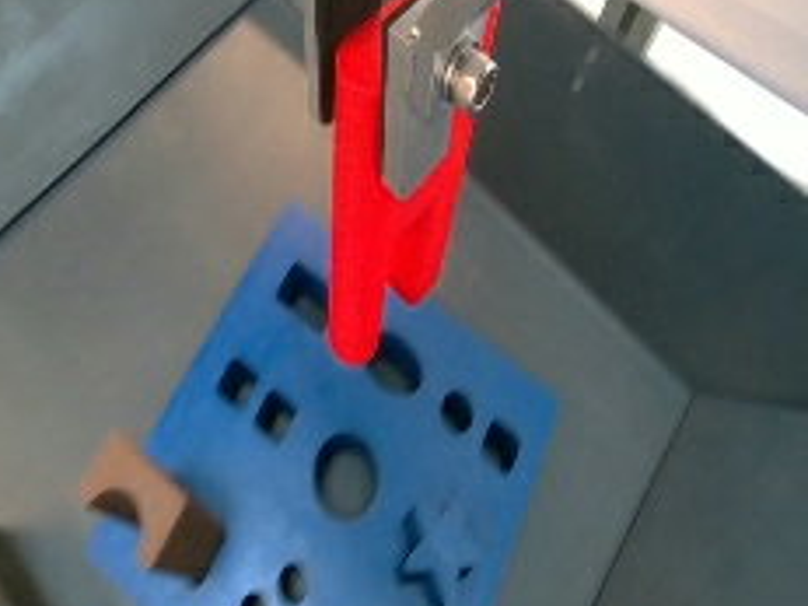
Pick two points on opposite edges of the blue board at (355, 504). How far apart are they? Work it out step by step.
Actual span ≈ 22.8 cm
Edge pixels: (176, 398), (495, 587)
Span in pixels = √((495 - 176)² + (587 - 398)²) = 371 px
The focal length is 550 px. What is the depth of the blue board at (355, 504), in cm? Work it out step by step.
Distance from the camera = focal length · actual span / span in pixels = 550 · 22.8 / 371 = 33.8 cm
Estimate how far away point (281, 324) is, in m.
0.395
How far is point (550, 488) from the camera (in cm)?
40.4
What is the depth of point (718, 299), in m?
0.383
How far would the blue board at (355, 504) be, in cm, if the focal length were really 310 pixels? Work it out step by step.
Distance from the camera = focal length · actual span / span in pixels = 310 · 22.8 / 371 = 19.1 cm
